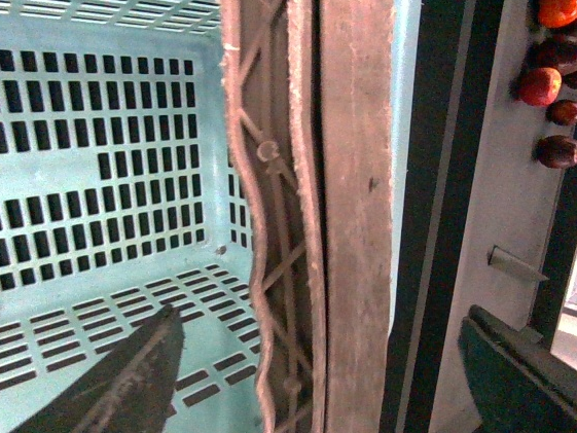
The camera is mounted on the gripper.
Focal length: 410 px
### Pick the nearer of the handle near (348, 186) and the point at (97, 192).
handle near (348, 186)

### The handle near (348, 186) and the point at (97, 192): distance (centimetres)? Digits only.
30.1

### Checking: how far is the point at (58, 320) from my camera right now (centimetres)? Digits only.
31.0

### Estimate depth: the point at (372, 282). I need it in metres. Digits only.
0.086

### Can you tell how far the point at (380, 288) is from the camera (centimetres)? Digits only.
8.7

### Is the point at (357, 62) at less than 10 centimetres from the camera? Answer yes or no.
yes

